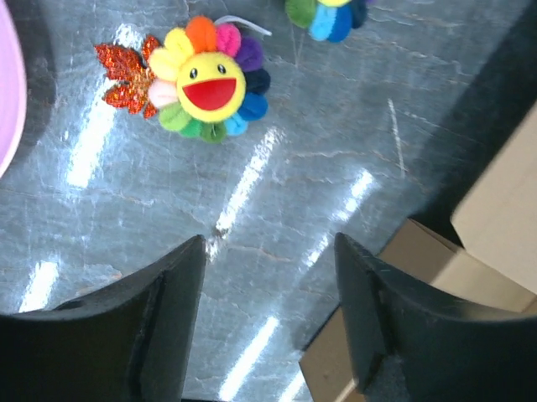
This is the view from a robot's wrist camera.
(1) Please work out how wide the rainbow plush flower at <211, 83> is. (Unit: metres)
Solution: About 0.066 m.
